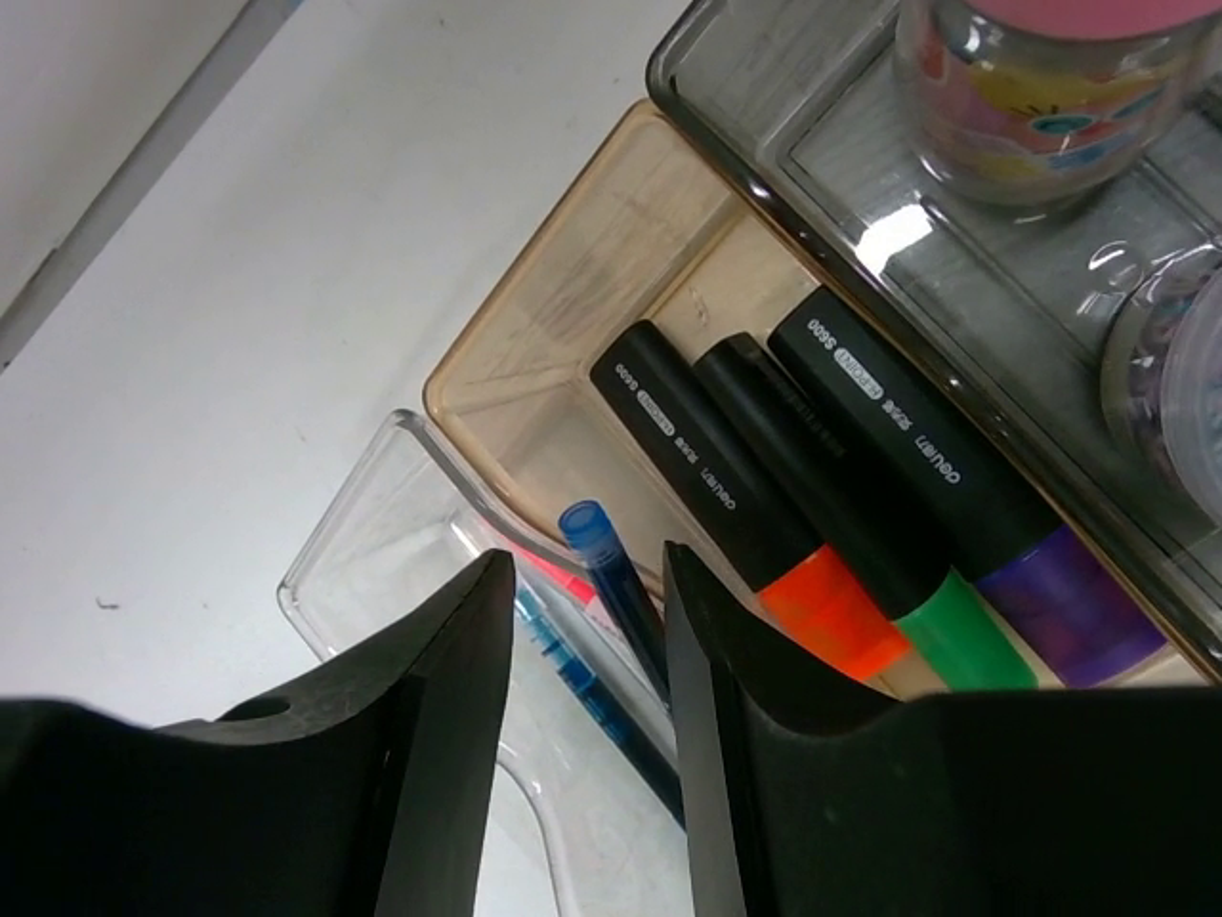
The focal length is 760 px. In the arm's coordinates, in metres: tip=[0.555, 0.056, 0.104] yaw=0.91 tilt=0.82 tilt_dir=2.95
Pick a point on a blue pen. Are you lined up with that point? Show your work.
Blue pen: pixel (587, 530)
Going straight down, the gripper lands at: (598, 555)
Offset right in the image ≈ -0.001 m
Offset up in the image ≈ 0.005 m
Image right, in the arm's axes = (cos(yaw), sin(yaw)) = (cos(0.91), sin(0.91)) = (0.614, 0.790)
Image up, in the arm's axes = (-sin(yaw), cos(yaw)) = (-0.790, 0.614)
Move = offset right × image right + offset up × image up = -0.001 × (0.614, 0.790) + 0.005 × (-0.790, 0.614) = (-0.005, 0.002) m
New position = tip + move = (0.555, 0.056) + (-0.005, 0.002) = (0.550, 0.058) m
Distance to move = √((-0.005)² + 0.002²) = 0.005 m
Lined up (within 0.02 m)? 0.005 < 0.02, so yes
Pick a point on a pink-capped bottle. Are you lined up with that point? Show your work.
Pink-capped bottle: pixel (1037, 100)
Going straight down, the gripper lands at: (598, 555)
Offset right in the image ≈ 0.073 m
Offset up in the image ≈ 0.073 m
Image right, in the arm's axes = (cos(yaw), sin(yaw)) = (cos(0.91), sin(0.91)) = (0.614, 0.790)
Image up, in the arm's axes = (-sin(yaw), cos(yaw)) = (-0.790, 0.614)
Move = offset right × image right + offset up × image up = 0.073 × (0.614, 0.790) + 0.073 × (-0.790, 0.614) = (-0.013, 0.102) m
New position = tip + move = (0.555, 0.056) + (-0.013, 0.102) = (0.542, 0.158) m
Distance to move = √((-0.013)² + 0.102²) = 0.103 m
Lined up (within 0.02 m)? 0.103 ≥ 0.02, so no
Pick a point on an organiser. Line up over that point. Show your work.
Organiser: pixel (1003, 300)
Going straight down, the gripper lands at: (598, 555)
Offset right in the image ≈ 0.071 m
Offset up in the image ≈ 0.050 m
Image right, in the arm's axes = (cos(yaw), sin(yaw)) = (cos(0.91), sin(0.91)) = (0.614, 0.790)
Image up, in the arm's axes = (-sin(yaw), cos(yaw)) = (-0.790, 0.614)
Move = offset right × image right + offset up × image up = 0.071 × (0.614, 0.790) + 0.050 × (-0.790, 0.614) = (0.004, 0.087) m
New position = tip + move = (0.555, 0.056) + (0.004, 0.087) = (0.559, 0.143) m
Distance to move = √(0.004² + 0.087²) = 0.087 m
Lined up before moving (within 0.02 m)? 0.087 ≥ 0.02, so no
